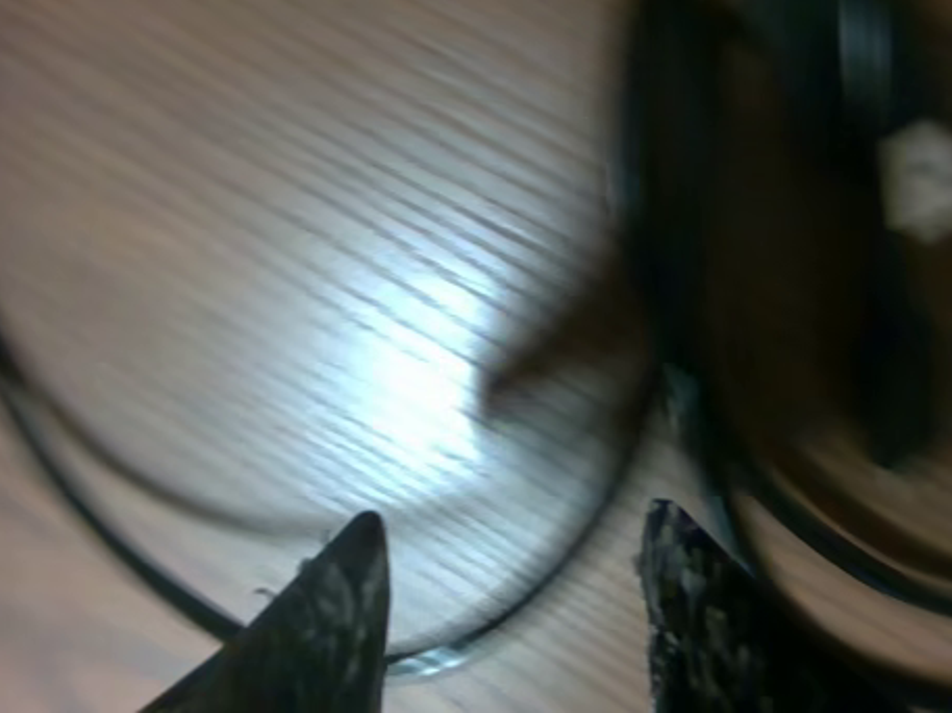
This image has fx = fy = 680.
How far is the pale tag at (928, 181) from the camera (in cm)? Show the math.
Actual size ≈ 1.6 cm
Opposite edges: (905, 128), (951, 235)
Size in pixels = √((951 - 905)² + (235 - 128)²) = 116 px
Distance from the camera = focal length × actual size / size in pixels = 680 × 1.6 / 116 = 9.4 cm
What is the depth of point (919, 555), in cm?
10.6
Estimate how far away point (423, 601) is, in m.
0.13
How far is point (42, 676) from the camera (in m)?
0.17
